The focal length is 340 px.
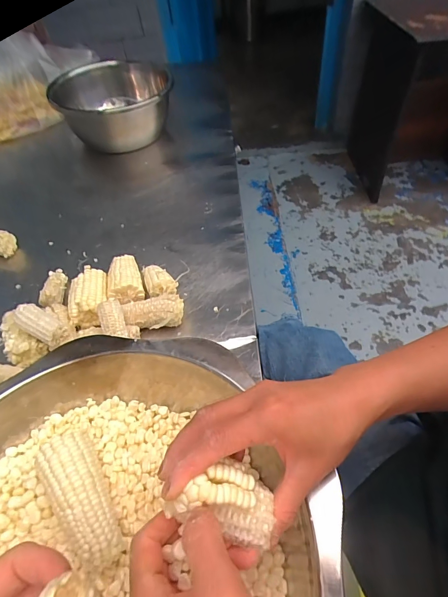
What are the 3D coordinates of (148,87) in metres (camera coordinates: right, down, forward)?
(-0.204, -0.568, 0.928)

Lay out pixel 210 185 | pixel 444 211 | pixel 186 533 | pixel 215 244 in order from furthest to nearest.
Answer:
pixel 444 211 → pixel 210 185 → pixel 215 244 → pixel 186 533

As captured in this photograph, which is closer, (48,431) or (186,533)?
(186,533)

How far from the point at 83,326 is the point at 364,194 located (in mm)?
1667

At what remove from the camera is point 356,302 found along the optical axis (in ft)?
4.29

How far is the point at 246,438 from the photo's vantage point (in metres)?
0.23

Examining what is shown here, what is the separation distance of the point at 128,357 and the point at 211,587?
0.24 metres

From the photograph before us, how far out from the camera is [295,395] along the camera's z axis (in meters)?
0.25

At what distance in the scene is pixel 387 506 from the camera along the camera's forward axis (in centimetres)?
34.9

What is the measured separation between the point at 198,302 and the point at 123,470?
10.35 inches

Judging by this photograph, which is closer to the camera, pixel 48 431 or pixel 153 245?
pixel 48 431

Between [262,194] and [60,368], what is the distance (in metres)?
1.58

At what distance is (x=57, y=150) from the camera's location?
103.0 cm

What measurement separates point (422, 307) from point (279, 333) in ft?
3.38

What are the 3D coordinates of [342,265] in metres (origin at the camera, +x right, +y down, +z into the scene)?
(0.497, -0.137, 1.448)

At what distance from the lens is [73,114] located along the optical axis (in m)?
0.79

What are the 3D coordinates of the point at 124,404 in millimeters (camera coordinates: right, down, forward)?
(-115, 123, 400)

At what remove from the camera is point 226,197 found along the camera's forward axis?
70.7 centimetres

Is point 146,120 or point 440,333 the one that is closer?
point 440,333

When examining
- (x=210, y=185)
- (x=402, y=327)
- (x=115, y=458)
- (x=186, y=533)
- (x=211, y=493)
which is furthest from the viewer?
(x=402, y=327)

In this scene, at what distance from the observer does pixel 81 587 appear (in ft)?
0.49

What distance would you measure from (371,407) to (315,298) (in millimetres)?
1111

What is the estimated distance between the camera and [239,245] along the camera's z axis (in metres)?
0.62
